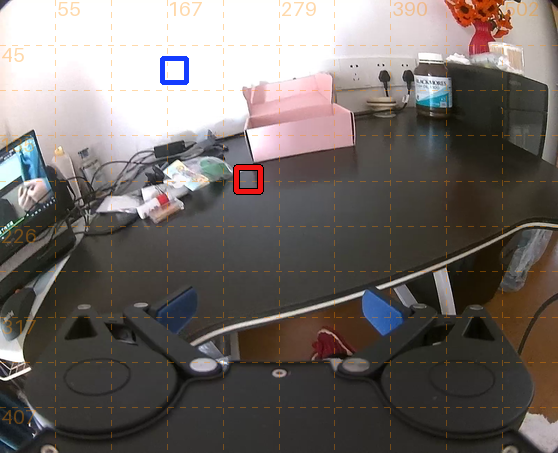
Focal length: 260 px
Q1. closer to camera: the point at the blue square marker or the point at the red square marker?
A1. point at the red square marker

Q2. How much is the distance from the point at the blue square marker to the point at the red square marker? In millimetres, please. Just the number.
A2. 438

